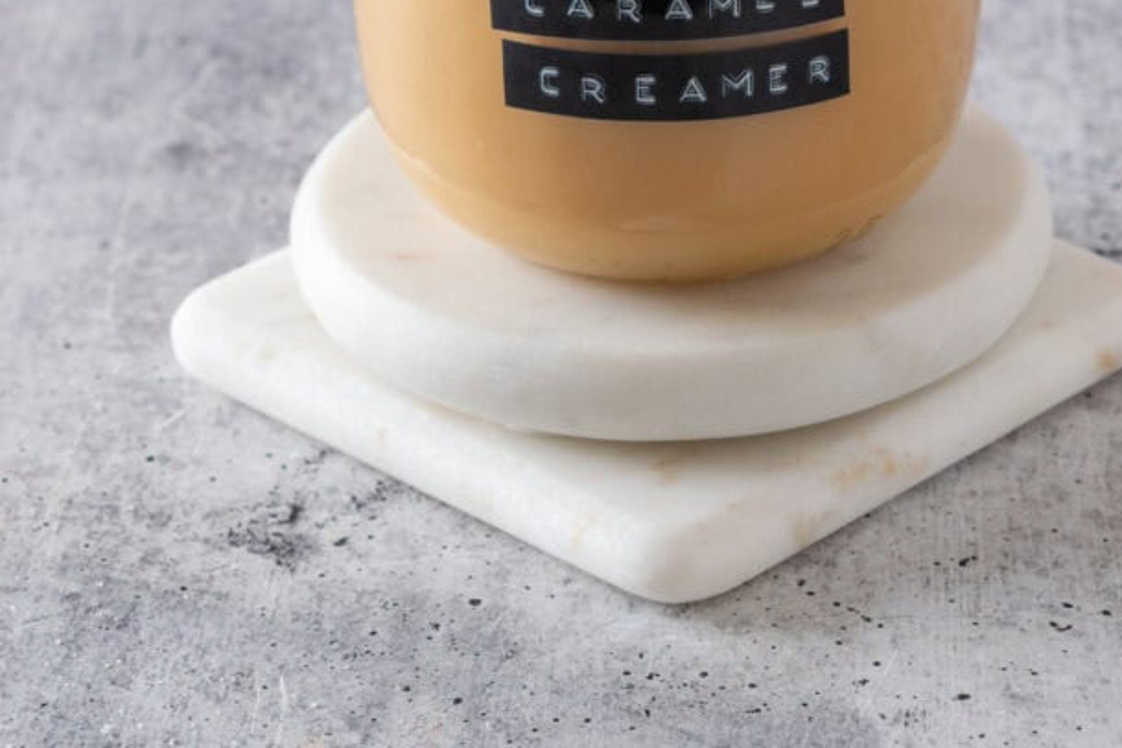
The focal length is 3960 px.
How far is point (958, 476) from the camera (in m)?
0.526
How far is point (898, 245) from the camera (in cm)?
53.7
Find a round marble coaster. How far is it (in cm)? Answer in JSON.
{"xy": [682, 328], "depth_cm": 51.7}
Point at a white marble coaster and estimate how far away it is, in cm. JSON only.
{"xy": [662, 485], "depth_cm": 50.9}
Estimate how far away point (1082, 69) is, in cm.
63.3
